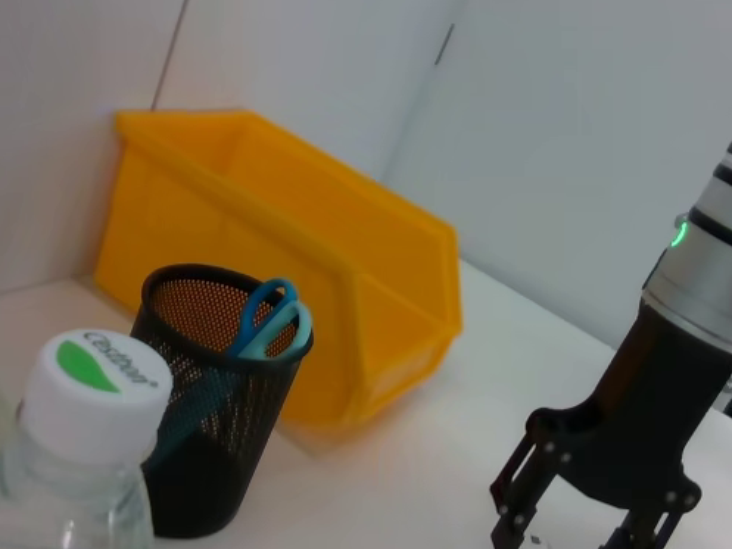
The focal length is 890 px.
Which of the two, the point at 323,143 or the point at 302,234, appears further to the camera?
the point at 323,143

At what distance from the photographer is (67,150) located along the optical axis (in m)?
0.527

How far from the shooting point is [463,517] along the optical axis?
528 millimetres

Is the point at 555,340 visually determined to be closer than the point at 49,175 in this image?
No

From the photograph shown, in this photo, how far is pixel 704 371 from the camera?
0.376 metres

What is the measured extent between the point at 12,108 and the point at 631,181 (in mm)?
569

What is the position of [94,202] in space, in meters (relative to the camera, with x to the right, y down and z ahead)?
(-0.172, -0.046, 0.572)

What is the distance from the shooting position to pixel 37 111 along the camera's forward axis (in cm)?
49.2

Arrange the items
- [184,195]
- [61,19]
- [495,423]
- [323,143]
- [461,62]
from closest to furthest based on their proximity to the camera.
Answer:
[61,19] → [184,195] → [495,423] → [323,143] → [461,62]

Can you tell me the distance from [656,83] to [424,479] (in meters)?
0.460

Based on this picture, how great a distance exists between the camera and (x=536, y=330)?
82.5 cm

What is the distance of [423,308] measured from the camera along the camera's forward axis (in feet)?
1.997

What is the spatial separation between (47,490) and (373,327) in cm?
42.1

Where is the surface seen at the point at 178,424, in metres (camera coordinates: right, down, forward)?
(-0.083, 0.067, 0.400)

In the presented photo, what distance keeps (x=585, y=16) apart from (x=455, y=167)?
0.192 m

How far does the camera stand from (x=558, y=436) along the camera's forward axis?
394mm

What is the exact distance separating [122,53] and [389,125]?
409 millimetres

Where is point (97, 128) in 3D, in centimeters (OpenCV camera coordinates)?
(-16.1, -8.8, 53.9)

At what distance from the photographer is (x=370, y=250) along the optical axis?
62.1cm

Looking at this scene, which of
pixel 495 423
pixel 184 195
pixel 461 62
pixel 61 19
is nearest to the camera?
pixel 61 19

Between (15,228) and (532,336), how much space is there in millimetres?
461

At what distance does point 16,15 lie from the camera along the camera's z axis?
447 millimetres

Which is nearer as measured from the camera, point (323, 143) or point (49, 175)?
point (49, 175)
